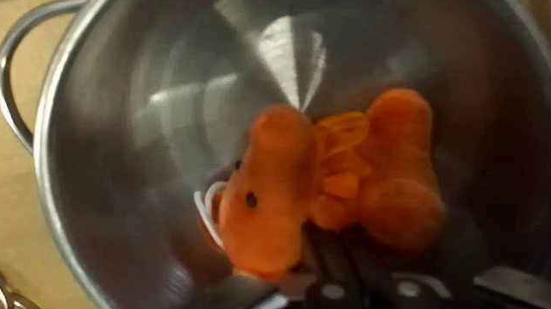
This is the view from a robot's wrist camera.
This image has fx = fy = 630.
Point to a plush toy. (x=328, y=185)
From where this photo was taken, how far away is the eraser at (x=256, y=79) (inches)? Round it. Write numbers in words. no eraser visible
